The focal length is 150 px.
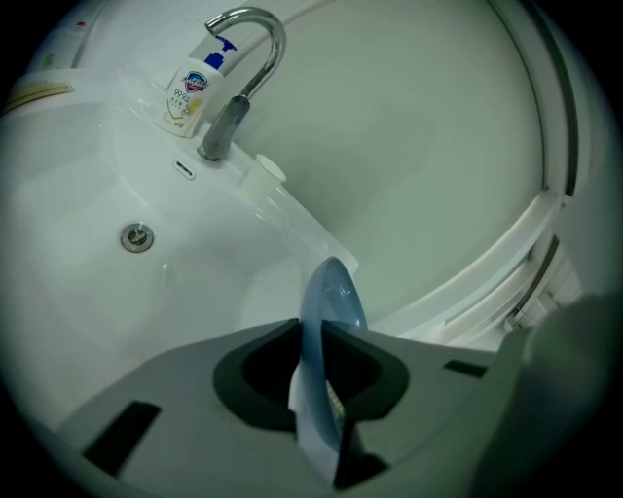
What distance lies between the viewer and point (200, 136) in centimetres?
22.7

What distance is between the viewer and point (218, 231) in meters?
0.267

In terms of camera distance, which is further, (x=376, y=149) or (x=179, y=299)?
(x=376, y=149)

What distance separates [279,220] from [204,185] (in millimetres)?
171

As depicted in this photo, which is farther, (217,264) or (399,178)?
(399,178)

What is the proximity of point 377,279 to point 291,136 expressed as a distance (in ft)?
2.466

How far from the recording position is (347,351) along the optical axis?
0.225 ft

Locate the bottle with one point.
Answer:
[190,92]

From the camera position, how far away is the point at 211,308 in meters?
0.226

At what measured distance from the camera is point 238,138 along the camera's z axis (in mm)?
370

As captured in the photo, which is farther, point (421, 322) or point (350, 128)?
point (421, 322)

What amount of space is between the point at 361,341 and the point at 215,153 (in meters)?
0.303

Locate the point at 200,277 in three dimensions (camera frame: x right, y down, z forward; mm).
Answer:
(-208, 54, 237)

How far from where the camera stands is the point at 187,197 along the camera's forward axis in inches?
8.74

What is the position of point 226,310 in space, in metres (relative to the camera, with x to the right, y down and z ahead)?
(-0.157, 0.115, 0.242)

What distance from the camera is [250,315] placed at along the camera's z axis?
0.252 meters

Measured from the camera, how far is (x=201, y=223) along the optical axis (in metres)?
0.252

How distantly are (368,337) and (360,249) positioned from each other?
0.591 metres
